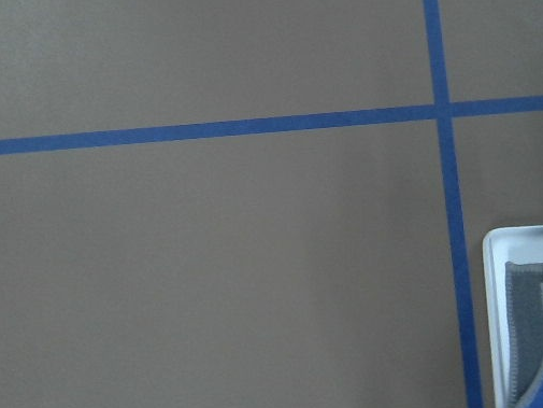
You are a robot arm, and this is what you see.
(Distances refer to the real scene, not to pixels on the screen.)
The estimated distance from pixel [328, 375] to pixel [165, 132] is 187 mm.
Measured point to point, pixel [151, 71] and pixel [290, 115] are 98 mm apart.
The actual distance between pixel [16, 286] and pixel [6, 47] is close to 160 mm.
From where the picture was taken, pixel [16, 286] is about 325 mm away.
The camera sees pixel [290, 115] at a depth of 329 mm.
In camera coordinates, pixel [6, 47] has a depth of 343 mm.
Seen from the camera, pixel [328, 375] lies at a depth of 311 mm.
